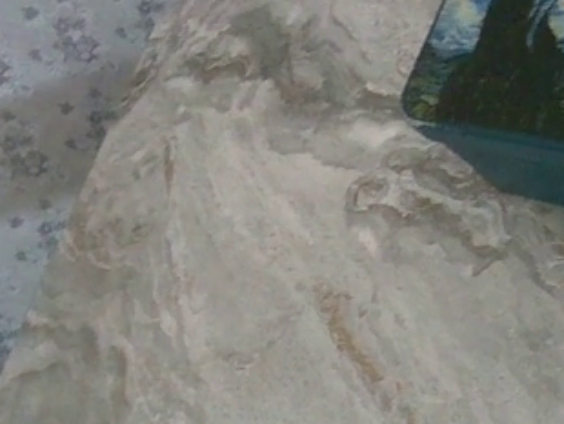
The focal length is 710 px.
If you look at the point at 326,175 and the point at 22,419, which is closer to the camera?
the point at 326,175

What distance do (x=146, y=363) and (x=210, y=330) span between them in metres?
0.062

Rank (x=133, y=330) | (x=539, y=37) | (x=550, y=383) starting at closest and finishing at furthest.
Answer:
(x=539, y=37) → (x=550, y=383) → (x=133, y=330)

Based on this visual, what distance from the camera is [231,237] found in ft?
1.488

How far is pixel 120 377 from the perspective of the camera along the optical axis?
48.0cm

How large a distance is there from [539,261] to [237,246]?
19.8cm

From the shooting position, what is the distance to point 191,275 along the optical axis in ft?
1.533

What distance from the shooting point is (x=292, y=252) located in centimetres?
41.2

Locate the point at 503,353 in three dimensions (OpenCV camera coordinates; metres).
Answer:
(0.095, 0.061, 0.301)

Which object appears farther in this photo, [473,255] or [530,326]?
[473,255]

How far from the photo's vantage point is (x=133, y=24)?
2.297 feet

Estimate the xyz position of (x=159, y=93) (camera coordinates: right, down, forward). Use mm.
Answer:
(-99, -94, 585)

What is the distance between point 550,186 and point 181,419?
0.841 ft

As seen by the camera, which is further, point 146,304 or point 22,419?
point 22,419

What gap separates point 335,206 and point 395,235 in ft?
0.159

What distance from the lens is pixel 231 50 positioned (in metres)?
0.535

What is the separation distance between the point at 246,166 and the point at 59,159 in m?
0.277

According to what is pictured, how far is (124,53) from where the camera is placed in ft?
2.292

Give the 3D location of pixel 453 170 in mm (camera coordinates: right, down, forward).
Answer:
(85, -20, 356)

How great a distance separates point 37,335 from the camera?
0.581m

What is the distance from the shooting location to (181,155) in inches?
20.89

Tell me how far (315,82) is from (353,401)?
0.206 meters

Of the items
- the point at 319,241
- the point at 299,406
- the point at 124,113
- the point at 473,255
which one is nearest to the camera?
the point at 473,255
